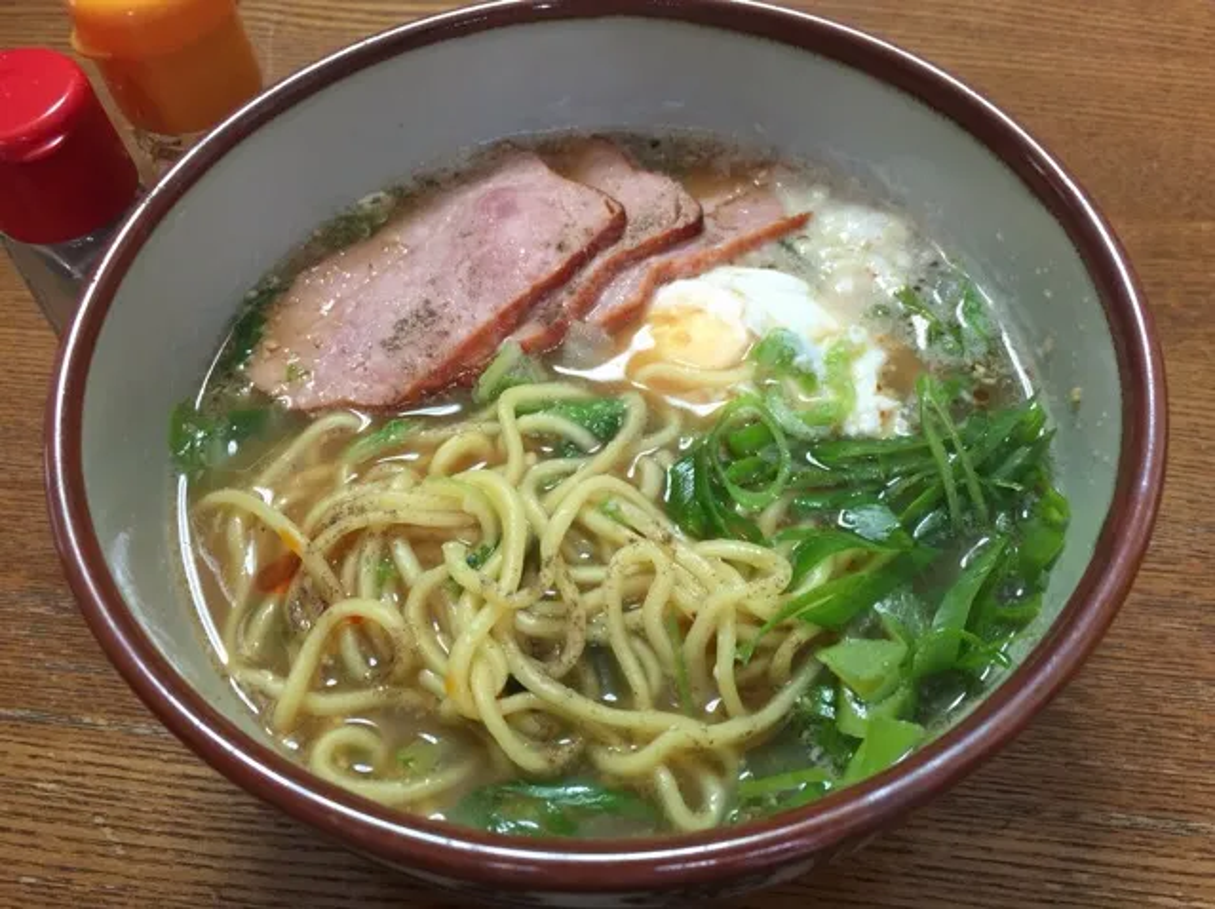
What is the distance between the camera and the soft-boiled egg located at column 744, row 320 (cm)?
32.5 centimetres
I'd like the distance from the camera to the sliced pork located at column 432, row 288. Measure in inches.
12.8 inches
